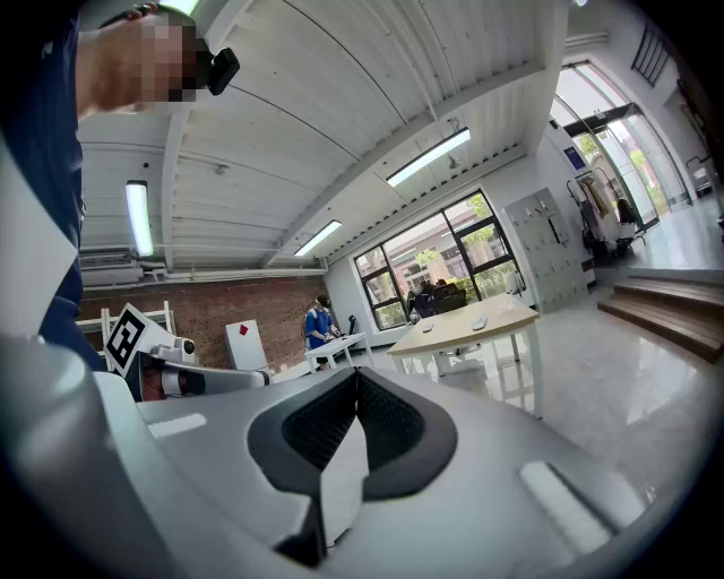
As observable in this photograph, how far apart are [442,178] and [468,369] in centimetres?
311.8

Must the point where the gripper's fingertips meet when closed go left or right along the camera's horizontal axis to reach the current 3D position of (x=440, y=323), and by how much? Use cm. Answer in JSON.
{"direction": "right", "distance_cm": 70.4}

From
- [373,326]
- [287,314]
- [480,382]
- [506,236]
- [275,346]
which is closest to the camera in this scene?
[480,382]

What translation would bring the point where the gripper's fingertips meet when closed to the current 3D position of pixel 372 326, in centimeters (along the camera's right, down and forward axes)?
(26.9, 104.6, 408.8)

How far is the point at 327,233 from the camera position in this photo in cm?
269.1

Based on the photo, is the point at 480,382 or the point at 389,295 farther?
the point at 389,295

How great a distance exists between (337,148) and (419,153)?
116.3 cm

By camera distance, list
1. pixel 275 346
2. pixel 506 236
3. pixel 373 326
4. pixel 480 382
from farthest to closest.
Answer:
pixel 373 326, pixel 275 346, pixel 506 236, pixel 480 382

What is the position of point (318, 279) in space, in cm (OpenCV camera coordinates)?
(-125.9, -8.4, 476.7)

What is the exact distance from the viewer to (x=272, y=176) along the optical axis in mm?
1627

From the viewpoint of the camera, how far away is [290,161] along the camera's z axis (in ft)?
5.00

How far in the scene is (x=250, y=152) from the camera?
3.983 ft

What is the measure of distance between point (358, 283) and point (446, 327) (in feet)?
10.68

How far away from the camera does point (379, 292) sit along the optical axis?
434.5 cm

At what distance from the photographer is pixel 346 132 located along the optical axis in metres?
1.41

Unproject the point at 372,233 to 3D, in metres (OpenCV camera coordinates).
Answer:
(0.242, -1.150, 3.855)

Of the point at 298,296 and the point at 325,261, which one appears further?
the point at 325,261

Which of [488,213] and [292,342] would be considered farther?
[292,342]

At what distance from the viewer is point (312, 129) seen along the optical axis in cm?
125.7

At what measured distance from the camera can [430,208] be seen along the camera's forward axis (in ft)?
10.40

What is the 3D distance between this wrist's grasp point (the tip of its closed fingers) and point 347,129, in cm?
205.9

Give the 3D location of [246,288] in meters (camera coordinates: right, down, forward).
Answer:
(-2.406, 0.128, 3.112)

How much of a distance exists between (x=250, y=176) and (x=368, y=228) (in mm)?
2768

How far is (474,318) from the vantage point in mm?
1146

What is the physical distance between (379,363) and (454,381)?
65.04 inches

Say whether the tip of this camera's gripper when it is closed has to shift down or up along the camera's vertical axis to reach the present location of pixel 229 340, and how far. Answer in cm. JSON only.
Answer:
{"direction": "down", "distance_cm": 83.0}

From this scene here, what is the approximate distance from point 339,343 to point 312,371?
0.56 metres
